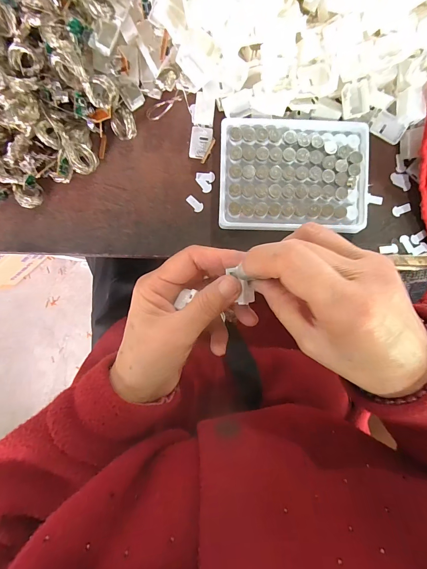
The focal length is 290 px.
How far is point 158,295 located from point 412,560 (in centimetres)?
21.9

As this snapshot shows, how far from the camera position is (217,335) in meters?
0.216

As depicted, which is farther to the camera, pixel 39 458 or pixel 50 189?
pixel 50 189

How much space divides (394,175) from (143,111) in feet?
0.804

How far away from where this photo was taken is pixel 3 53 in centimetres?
22.7

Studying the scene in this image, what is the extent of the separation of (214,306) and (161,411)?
0.300 feet

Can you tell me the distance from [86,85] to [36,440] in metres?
0.273

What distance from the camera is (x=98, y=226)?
0.894 ft

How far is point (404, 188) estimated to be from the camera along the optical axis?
0.275m

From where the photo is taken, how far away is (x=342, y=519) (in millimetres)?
191

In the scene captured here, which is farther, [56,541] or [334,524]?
[334,524]

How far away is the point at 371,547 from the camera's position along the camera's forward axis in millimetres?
178

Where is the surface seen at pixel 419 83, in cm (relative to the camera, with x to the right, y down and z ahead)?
(16.8, -16.4, 23.7)

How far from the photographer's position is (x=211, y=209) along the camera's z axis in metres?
0.275

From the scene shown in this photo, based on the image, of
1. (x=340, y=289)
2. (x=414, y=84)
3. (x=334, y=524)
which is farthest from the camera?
(x=414, y=84)

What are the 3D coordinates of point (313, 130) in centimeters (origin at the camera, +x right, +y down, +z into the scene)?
(9.0, -13.9, 26.2)

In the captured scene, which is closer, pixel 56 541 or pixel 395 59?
pixel 56 541

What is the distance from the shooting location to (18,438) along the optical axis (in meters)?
0.207

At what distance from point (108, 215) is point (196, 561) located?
26.2cm

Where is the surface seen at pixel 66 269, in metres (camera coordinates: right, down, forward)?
(-0.503, -0.053, 0.992)

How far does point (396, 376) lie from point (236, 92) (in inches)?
9.95

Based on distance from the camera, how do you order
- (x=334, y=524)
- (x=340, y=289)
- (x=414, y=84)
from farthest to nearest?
(x=414, y=84) > (x=334, y=524) > (x=340, y=289)

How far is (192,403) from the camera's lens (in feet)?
1.042
